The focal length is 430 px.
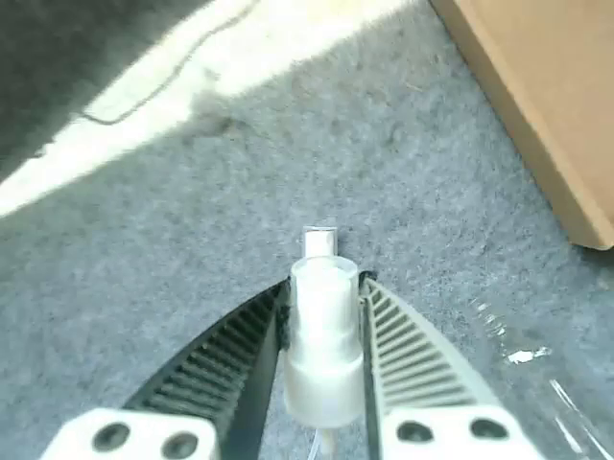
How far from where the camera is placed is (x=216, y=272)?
0.820ft

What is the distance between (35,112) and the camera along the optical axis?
10.60 inches

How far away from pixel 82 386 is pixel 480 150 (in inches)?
11.02

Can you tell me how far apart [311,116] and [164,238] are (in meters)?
0.112

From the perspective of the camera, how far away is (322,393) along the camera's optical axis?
0.423 feet

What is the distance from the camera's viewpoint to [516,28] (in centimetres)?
19.2

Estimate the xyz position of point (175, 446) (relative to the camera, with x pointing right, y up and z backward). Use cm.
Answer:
(-2.3, -3.7, -7.5)

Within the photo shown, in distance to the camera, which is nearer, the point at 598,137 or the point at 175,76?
the point at 598,137

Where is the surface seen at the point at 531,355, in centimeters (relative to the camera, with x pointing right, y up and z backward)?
(10.8, -6.1, -20.9)

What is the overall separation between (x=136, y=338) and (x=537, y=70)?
26.1 centimetres

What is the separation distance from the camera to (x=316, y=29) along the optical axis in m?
0.217

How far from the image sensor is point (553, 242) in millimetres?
201

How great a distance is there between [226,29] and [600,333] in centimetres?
23.7

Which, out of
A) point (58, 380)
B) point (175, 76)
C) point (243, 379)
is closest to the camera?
point (243, 379)

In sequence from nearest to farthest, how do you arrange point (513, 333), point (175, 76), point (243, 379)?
point (243, 379) → point (513, 333) → point (175, 76)

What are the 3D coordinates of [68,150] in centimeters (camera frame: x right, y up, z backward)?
(-14.6, 4.8, -26.7)

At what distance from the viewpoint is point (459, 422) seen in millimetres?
75

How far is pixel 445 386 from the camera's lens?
0.088 meters

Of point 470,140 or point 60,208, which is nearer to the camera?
point 470,140

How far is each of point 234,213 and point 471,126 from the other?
0.427 feet

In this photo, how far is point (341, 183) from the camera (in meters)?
0.224

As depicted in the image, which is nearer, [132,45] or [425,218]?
[425,218]

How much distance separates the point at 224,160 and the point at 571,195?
0.166 m
